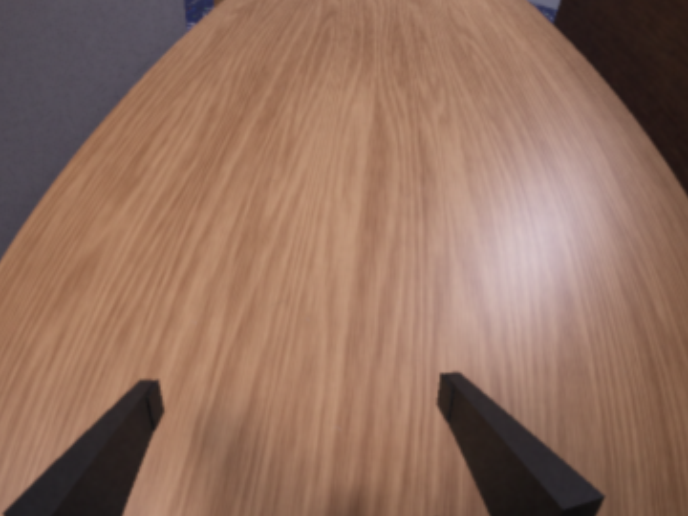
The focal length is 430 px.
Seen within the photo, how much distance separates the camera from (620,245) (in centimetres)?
28.3

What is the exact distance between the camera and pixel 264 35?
1.501 feet

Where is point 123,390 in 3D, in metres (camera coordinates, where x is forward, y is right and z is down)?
(0.178, -0.105, 0.064)

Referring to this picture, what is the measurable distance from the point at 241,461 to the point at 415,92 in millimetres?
352

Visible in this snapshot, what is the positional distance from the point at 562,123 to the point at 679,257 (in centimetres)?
18.5

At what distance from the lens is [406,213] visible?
27.5 centimetres

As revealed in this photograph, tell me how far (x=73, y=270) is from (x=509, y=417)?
0.784 feet

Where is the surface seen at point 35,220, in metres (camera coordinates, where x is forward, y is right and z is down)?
(0.240, -0.213, -0.028)

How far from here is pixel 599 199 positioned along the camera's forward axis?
1.039ft

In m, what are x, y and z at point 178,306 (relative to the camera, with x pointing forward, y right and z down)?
(0.212, -0.087, 0.026)

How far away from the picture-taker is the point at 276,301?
0.222 meters

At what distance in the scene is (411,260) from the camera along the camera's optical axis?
249mm

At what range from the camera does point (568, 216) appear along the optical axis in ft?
0.969

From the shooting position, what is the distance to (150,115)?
0.328m

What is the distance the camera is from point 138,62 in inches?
32.96
